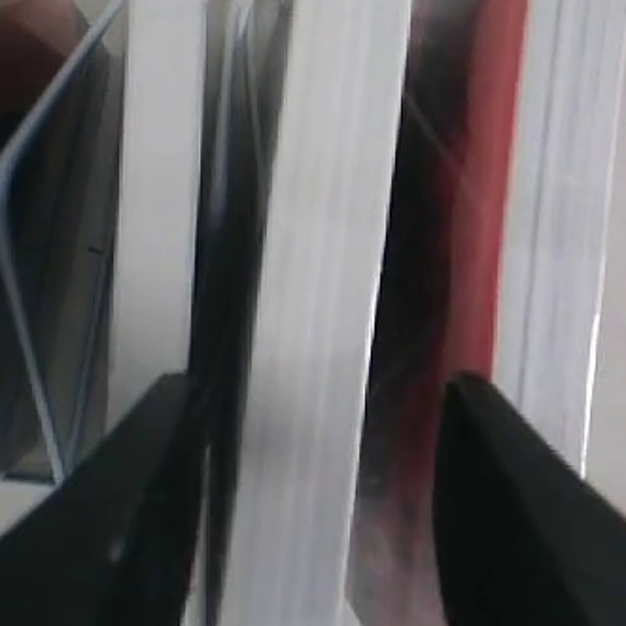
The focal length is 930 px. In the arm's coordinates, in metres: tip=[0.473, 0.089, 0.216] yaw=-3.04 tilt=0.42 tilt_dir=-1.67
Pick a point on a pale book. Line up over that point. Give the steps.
Pale book: pixel (345, 156)
Where the gripper would land: (318, 422)
Gap right in the picture ≈ 0.003 m
Gap up in the picture ≈ 0.038 m
Picture right, in the arm's axes = (cos(yaw), sin(yaw)) = (cos(-3.04), sin(-3.04)) = (-0.995, -0.101)
Picture up, in the arm's axes = (-sin(yaw), cos(yaw)) = (0.101, -0.995)
Move = gap right × picture right + gap up × picture up = 0.003 × (-0.995, -0.101) + 0.038 × (0.101, -0.995) = (0.001, -0.038) m
New position = tip + move = (0.473, 0.089) + (0.001, -0.038) = (0.474, 0.051) m
Distance to move = √(0.001² + (-0.038)²) = 0.038 m
Lined up before moving (within 0.02 m)? 0.038 ≥ 0.02, so no
